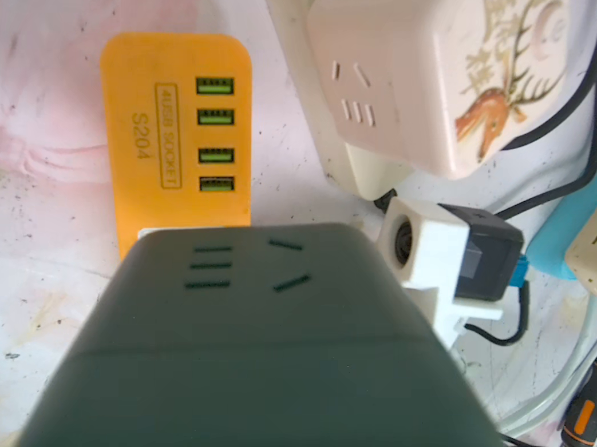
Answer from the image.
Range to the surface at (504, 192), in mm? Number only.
305

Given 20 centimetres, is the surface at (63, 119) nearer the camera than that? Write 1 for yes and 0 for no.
1

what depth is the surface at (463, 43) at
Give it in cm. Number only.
10.5

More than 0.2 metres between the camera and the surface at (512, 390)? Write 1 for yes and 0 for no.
1

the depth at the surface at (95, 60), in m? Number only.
0.137

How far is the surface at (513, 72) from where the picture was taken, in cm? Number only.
12.0

